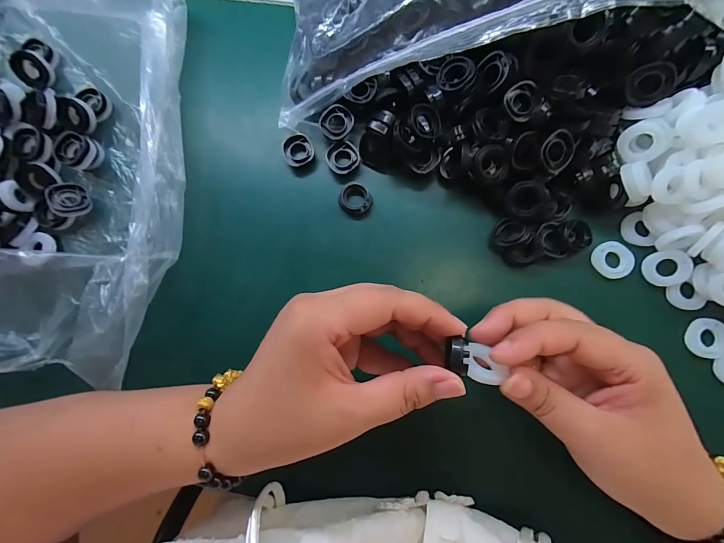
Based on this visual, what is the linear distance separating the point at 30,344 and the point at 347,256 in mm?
262

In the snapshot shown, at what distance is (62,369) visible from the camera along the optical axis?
0.264m

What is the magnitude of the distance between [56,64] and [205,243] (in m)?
0.215

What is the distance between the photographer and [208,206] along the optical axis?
0.270m

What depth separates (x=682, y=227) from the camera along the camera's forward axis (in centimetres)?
22.6

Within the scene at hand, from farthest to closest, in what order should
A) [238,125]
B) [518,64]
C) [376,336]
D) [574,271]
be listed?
[238,125] → [574,271] → [518,64] → [376,336]

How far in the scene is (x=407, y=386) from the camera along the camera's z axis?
16.2 cm

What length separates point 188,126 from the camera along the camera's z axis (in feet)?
0.907

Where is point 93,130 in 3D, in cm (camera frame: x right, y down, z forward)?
(-22.5, -11.8, 28.0)

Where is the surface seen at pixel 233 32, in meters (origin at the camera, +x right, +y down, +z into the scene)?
(-0.114, -0.213, 0.297)

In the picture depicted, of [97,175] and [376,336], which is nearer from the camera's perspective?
[376,336]

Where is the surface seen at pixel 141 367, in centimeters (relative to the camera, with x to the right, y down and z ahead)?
(-17.4, 7.6, 26.4)

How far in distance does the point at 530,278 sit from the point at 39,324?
0.389 m

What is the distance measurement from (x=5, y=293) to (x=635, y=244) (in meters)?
0.485

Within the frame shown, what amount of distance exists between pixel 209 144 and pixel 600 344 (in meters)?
0.302

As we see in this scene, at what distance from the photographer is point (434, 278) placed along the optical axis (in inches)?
10.25

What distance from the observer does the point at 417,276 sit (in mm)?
261

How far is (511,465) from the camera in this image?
259mm

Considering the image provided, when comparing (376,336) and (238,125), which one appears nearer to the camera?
(376,336)

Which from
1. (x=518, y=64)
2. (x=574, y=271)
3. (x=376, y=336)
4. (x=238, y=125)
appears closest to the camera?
(x=376, y=336)

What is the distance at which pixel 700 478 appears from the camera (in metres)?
0.165

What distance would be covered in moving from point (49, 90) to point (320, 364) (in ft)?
1.092

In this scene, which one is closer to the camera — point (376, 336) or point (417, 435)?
point (376, 336)
